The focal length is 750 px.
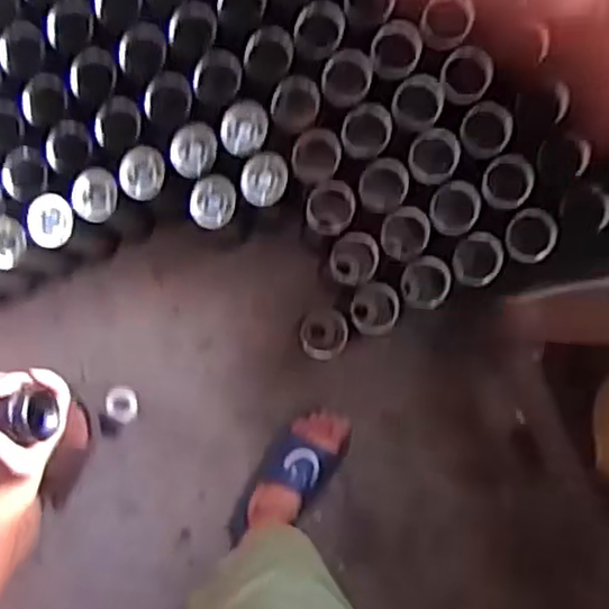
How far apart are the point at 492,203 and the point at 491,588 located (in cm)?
68.5

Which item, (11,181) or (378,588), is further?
(378,588)

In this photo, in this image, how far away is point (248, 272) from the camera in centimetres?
132.4

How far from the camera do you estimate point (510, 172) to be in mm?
1087

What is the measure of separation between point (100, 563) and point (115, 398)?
0.308m

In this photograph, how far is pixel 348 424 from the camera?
134.6 centimetres

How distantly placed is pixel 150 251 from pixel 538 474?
31.00 inches

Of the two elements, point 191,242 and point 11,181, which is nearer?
point 11,181

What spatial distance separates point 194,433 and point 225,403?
0.078 metres

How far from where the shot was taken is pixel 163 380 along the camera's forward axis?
4.420ft

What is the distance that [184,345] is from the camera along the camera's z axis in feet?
4.417

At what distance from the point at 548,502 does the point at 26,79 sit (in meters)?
1.092

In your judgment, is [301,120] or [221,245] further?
[221,245]

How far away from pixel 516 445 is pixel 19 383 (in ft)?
3.004

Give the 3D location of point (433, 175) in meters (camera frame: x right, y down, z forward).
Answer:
(0.173, -0.174, 1.105)

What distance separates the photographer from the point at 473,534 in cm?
135.2

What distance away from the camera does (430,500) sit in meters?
1.360

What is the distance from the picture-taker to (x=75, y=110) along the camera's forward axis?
1.088 metres

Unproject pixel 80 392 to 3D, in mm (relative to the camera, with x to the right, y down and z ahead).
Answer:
(-417, 163, 1343)

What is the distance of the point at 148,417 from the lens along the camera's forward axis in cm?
135.1

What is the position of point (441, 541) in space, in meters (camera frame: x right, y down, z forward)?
(0.246, 0.430, 1.356)
